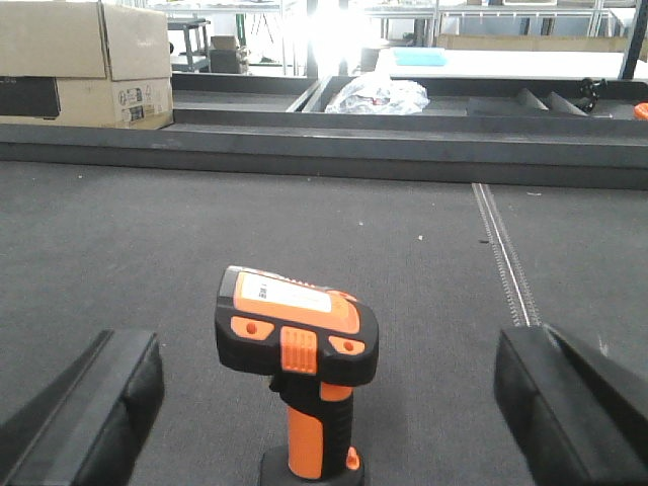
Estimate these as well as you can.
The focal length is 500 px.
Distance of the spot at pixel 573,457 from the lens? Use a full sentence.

The photo places the spot at pixel 573,457 at a depth of 8.0cm.

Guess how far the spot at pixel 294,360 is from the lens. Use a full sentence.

Measured from the camera, the spot at pixel 294,360 is 28.6cm away.

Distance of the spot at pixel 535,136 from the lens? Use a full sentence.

Relative to the camera, the spot at pixel 535,136 sits at a depth of 109.7cm.

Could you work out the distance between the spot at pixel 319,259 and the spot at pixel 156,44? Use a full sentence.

The distance of the spot at pixel 319,259 from the spot at pixel 156,44 is about 71.7cm.

